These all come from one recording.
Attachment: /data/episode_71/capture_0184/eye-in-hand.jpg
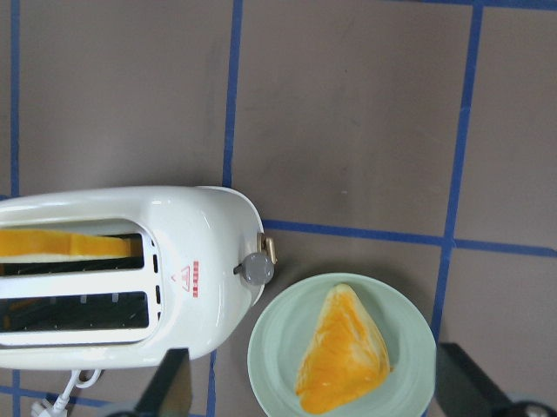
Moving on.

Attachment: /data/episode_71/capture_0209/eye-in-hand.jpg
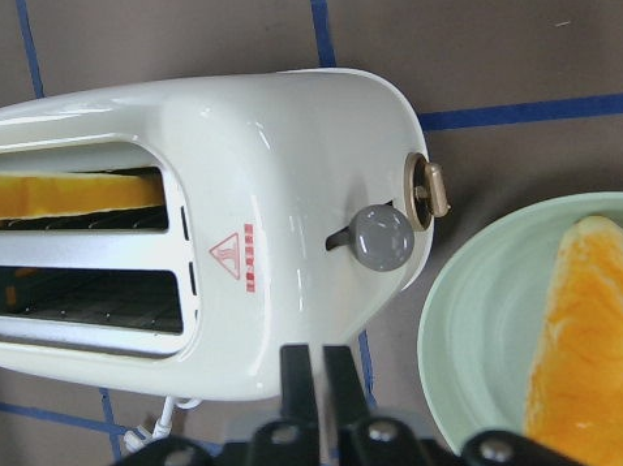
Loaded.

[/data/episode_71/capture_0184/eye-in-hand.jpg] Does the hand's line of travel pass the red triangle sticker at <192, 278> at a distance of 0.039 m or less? nope
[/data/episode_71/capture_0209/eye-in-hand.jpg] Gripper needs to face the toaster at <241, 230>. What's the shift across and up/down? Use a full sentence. In its own frame, the gripper should go toward the toaster at <241, 230> by 0.022 m to the left and 0.031 m up.
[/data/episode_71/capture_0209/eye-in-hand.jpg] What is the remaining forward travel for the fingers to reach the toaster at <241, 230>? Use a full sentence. Counting only the direction the gripper points, the toaster at <241, 230> is ahead of the jaw tips by 0.054 m.
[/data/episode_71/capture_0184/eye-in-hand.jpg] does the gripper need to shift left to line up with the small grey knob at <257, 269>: yep
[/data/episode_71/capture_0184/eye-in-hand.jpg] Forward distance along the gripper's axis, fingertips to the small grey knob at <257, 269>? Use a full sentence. Measured along the approach axis, the fingertips are short of the small grey knob at <257, 269> by 0.138 m.
